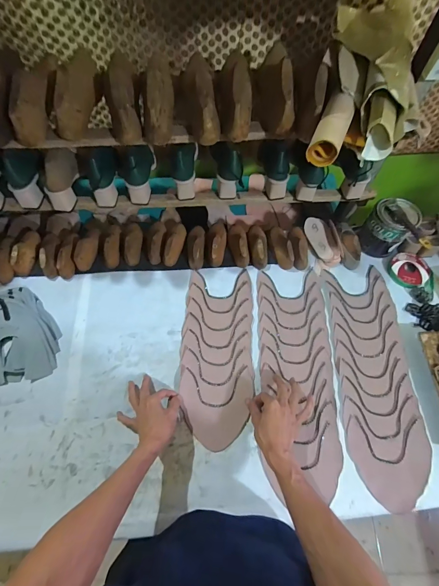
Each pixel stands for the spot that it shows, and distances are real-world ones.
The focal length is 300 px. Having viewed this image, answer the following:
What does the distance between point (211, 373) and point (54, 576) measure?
43.1 centimetres

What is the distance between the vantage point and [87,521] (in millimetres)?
371

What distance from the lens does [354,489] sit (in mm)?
605

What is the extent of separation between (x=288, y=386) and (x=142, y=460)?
1.046ft

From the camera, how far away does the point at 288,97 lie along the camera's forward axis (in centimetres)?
54.1

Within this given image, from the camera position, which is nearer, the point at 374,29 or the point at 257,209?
the point at 374,29

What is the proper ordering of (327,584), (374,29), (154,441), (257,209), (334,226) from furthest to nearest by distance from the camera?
(257,209), (334,226), (374,29), (154,441), (327,584)

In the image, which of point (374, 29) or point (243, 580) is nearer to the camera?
point (243, 580)

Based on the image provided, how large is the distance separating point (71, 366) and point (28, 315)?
157 millimetres

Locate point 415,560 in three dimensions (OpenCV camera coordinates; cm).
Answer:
(77.0, 105.0, 118.3)

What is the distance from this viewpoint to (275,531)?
47.8 cm

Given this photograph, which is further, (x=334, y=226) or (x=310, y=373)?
(x=334, y=226)

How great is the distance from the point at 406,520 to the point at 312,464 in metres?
1.013

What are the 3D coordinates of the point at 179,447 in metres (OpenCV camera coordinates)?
(-0.084, 0.322, 0.629)

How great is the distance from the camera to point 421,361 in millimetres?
701

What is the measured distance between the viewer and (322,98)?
21.40 inches

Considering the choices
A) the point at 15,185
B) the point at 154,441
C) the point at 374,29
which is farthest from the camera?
the point at 15,185

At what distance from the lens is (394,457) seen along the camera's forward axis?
625 mm

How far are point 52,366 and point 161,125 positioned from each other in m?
0.582

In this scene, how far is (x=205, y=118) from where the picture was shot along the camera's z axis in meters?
0.545

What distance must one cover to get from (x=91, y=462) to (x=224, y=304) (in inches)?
17.75

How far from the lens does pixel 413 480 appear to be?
1.992 ft

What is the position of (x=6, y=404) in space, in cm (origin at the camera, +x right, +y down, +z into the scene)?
(-47.4, 24.9, 67.1)
